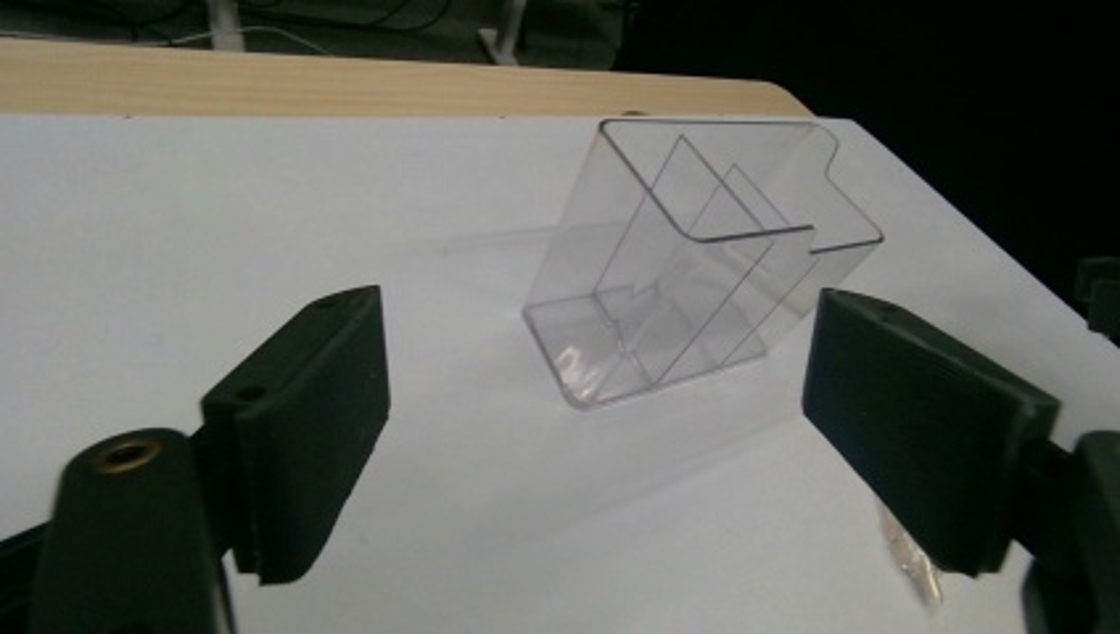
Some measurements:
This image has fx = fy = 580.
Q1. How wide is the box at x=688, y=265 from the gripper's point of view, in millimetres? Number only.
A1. 145

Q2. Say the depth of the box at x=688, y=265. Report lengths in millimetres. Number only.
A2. 179

